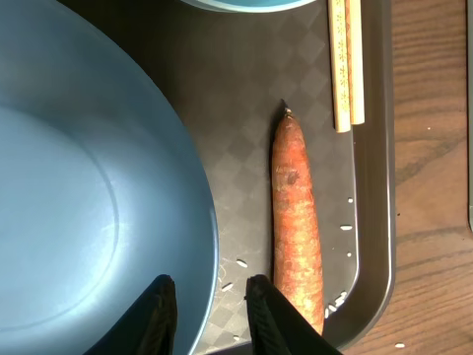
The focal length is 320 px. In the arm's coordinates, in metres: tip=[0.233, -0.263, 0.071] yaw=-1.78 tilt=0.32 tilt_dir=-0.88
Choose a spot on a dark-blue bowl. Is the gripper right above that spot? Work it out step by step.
Dark-blue bowl: at (20, 177)
Spot straight below the gripper: (184, 232)
Gap right in the picture ≈ -0.074 m
Gap up in the picture ≈ 0.020 m
Picture right, in the arm's axes = (cos(yaw), sin(yaw)) = (cos(-1.78), sin(-1.78)) = (-0.208, -0.978)
Picture up, in the arm's axes = (-sin(yaw), cos(yaw)) = (0.978, -0.208)
Move = gap right · picture right + gap up · picture up = -0.074 · (-0.208, -0.978) + 0.020 · (0.978, -0.208) = (0.035, 0.068) m
Goal = tip + move = (0.233, -0.263) + (0.035, 0.068) = (0.268, -0.195) m
Distance to move = √(0.035² + 0.068²) = 0.076 m
Lined up (within 0.02 m)? 0.076 ≥ 0.02, so no
